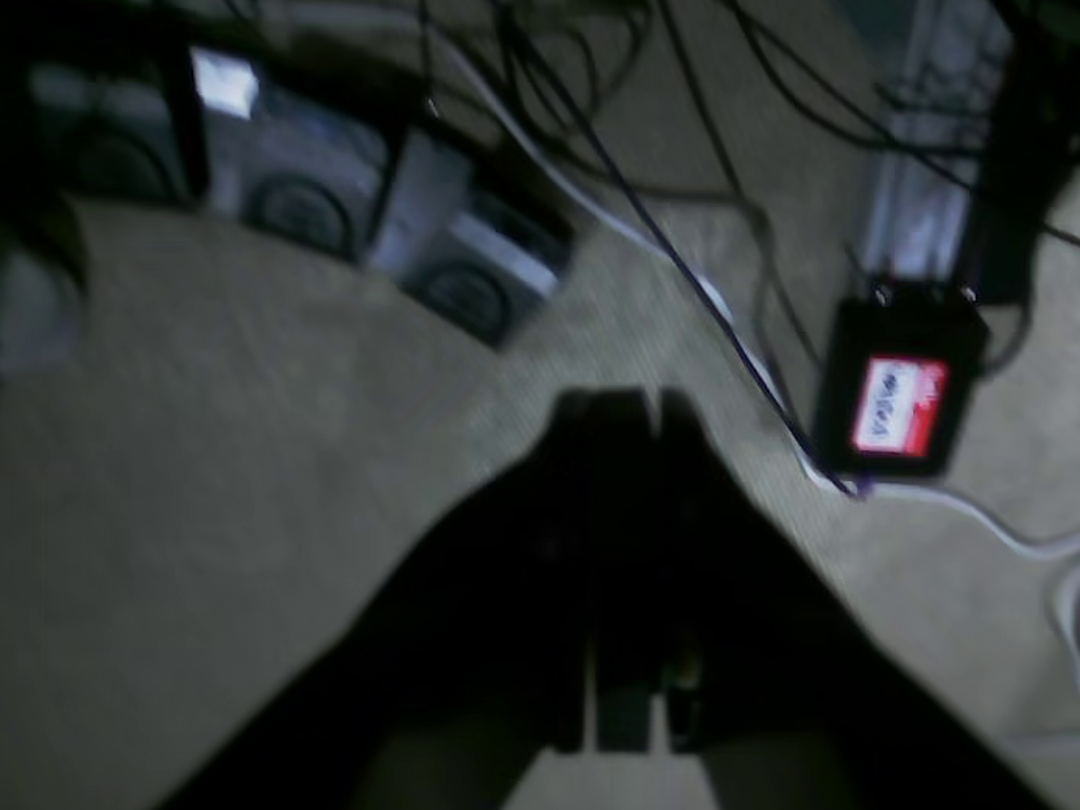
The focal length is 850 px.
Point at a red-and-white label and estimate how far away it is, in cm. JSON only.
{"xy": [898, 404], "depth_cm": 54.5}
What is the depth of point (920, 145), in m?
0.47
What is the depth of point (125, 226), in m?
0.62
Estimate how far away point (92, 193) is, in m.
0.58
